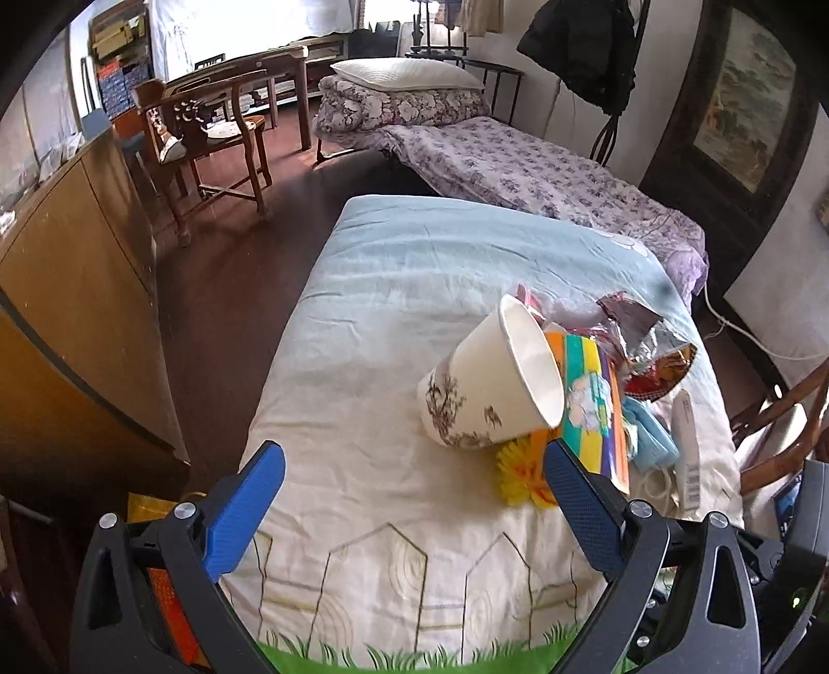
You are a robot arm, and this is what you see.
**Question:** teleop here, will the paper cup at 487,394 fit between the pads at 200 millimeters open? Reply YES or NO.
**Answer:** YES

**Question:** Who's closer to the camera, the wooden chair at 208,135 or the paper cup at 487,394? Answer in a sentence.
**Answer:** Comparing the wooden chair at 208,135 with the paper cup at 487,394, the nearer to the camera is the paper cup.

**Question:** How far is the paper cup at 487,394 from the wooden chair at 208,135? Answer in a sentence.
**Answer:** Measured point to point, the paper cup at 487,394 and the wooden chair at 208,135 are 129.7 centimeters apart.

